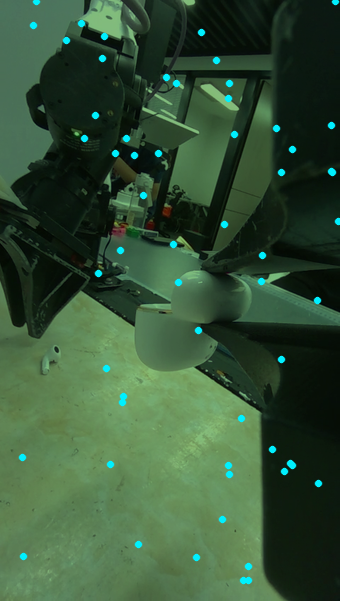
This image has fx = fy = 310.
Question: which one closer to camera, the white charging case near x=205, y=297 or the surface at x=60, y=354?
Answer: The white charging case near x=205, y=297

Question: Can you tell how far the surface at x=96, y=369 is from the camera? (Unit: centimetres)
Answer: 30.7 cm

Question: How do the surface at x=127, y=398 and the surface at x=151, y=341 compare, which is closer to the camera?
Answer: The surface at x=151, y=341

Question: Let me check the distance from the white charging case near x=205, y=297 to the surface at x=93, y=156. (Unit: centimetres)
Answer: 18.5 cm

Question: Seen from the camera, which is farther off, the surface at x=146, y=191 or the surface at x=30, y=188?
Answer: The surface at x=146, y=191

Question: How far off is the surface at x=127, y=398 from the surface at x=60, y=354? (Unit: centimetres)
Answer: 8.9 cm

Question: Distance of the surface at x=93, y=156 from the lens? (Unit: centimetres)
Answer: 24.7 cm

